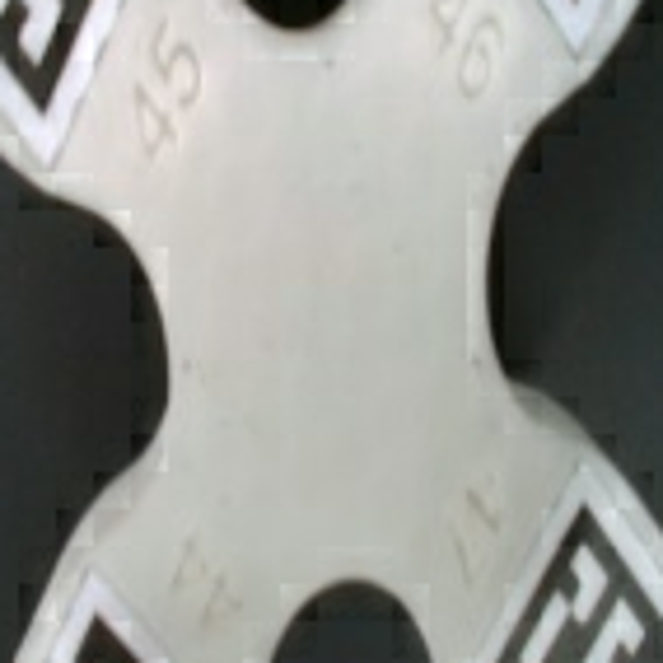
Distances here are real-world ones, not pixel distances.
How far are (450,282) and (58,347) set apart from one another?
73 millimetres

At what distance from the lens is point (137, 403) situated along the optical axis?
0.132 meters

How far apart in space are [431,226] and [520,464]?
0.070ft

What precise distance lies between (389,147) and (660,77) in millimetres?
68

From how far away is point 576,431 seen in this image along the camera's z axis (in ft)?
0.326

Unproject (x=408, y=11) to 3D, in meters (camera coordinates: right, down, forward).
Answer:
(0.009, -0.021, 0.087)

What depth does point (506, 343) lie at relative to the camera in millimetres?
137

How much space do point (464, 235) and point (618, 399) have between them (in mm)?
64

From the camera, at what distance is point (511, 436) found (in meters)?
0.096

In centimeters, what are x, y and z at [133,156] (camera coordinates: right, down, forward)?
(-2.4, -1.2, 8.6)

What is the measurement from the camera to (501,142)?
9.0cm

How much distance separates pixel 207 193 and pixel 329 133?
0.050 ft

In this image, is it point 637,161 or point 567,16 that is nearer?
point 567,16

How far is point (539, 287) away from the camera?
5.37 inches

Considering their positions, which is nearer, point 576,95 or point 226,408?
point 226,408

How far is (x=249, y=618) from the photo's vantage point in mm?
96

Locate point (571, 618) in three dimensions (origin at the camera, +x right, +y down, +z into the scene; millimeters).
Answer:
(32, 22, 101)

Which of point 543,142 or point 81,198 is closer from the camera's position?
point 81,198

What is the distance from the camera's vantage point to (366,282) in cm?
9.1

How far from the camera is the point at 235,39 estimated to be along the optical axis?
0.281ft
